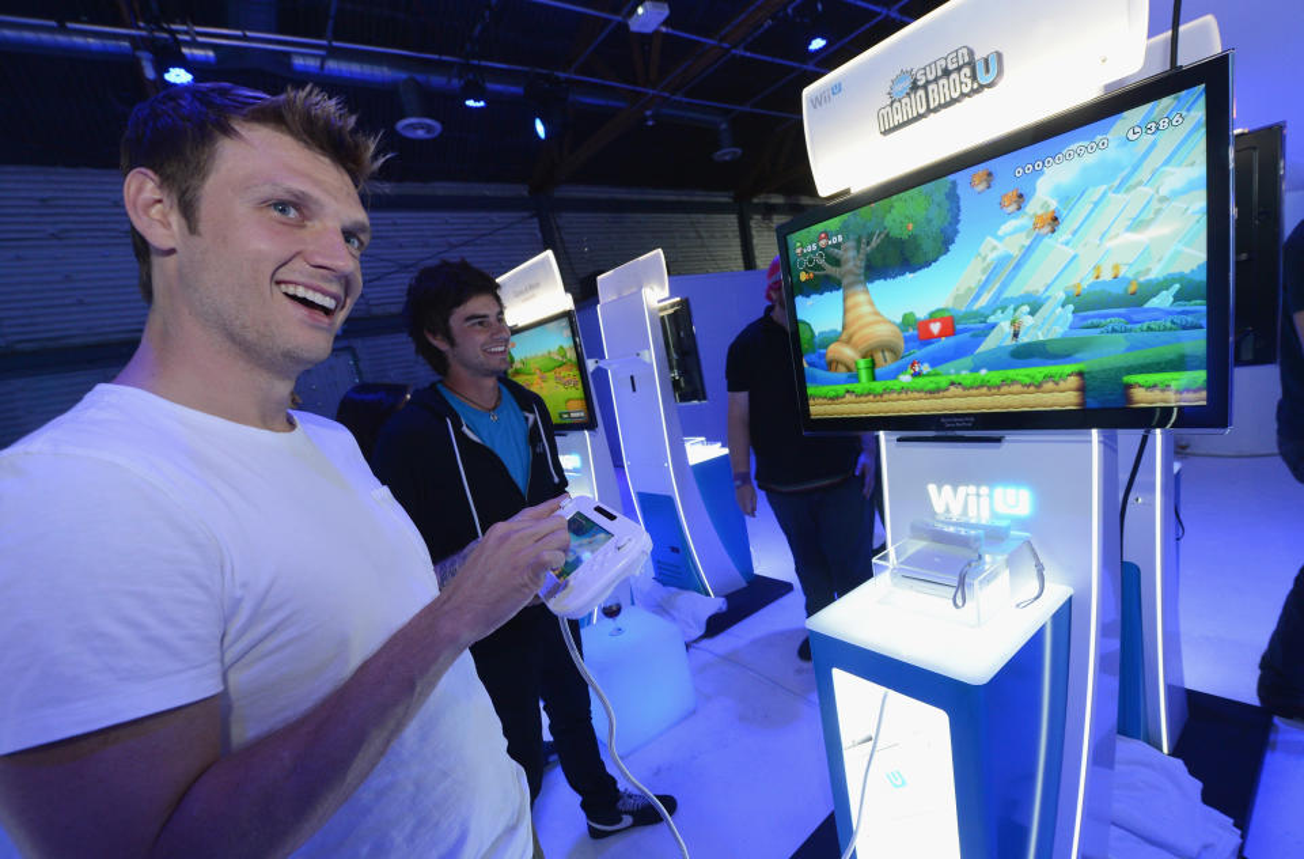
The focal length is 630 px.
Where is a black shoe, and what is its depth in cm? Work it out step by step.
Position in the image: (629, 814)
Opposite edges: (588, 829), (674, 798)
Size in pixels = sqrt((674 - 588)**2 + (829 - 798)**2) = 91 px
Real size ~ 26.0 cm
Distance = focal length * real size / size in pixels = 630 * 26.0 / 91 = 180.0 cm
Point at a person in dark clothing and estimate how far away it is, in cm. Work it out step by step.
Position in the image: (482, 488)
Opposite edges: (425, 268), (592, 835)
Size in pixels = sqrt((592 - 425)**2 + (835 - 268)**2) = 591 px
Real size ~ 157.3 cm
Distance = focal length * real size / size in pixels = 630 * 157.3 / 591 = 167.7 cm
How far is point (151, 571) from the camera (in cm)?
63.5
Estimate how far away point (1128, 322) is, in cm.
100.5
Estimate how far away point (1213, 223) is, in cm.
90.7
